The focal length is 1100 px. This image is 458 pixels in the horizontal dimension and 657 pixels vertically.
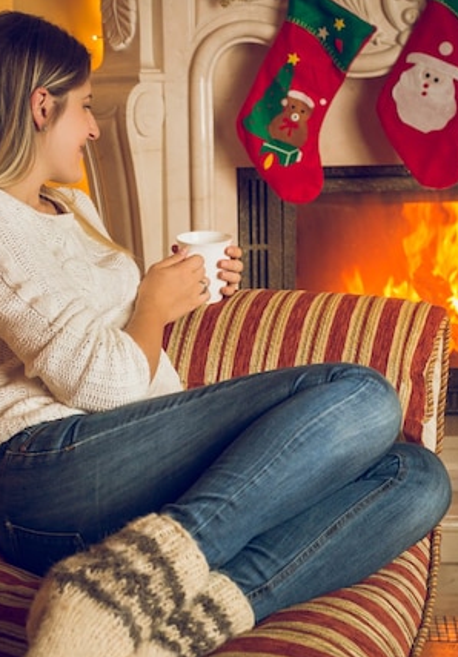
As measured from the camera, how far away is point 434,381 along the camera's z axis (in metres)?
1.81

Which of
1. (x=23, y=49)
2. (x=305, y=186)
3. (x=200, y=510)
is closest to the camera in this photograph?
(x=200, y=510)

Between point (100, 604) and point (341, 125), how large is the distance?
6.81ft

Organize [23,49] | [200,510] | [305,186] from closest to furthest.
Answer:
[200,510], [23,49], [305,186]

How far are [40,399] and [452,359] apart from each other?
1839mm

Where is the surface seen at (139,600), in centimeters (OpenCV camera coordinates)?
(-10, 29, 117)

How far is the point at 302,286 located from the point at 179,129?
24.2 inches

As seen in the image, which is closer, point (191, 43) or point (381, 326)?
point (381, 326)

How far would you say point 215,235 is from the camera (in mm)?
1727

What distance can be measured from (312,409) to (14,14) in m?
0.74

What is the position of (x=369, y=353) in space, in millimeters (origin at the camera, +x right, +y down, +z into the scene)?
(230, 42, 1808)

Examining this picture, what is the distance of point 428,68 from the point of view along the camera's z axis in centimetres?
272

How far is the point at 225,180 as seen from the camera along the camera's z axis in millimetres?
3026

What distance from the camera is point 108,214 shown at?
9.61ft

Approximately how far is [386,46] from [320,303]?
1121 mm

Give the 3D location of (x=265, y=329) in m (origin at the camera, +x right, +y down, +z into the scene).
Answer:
(0.06, 0.00, 1.86)

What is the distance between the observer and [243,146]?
2.95 meters

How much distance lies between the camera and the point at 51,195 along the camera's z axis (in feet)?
5.78

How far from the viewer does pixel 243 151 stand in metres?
3.01

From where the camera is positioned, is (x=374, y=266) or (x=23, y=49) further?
(x=374, y=266)

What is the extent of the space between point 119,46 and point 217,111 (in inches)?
13.0

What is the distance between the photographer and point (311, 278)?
3160mm

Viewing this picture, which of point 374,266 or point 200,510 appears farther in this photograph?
point 374,266
